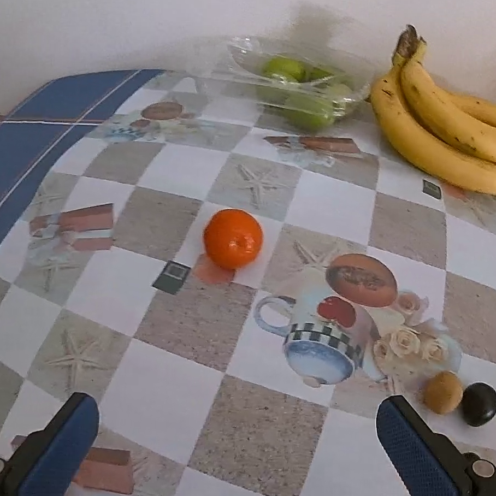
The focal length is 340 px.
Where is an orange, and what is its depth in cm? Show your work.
Position in the image: (233, 234)
Edges: (216, 264), (249, 214)
Size in pixels = √((249 − 216)² + (264 − 214)²) = 60 px
Real size ≈ 4.0 cm
Depth = focal length × real size ÷ size in pixels = 340 × 4.0 ÷ 60 = 22.7 cm
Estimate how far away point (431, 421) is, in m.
0.18
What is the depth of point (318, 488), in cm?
16.6
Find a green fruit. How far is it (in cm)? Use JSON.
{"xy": [309, 113], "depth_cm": 28.7}
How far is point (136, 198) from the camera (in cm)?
27.4
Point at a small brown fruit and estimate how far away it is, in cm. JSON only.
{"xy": [442, 394], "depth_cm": 16.7}
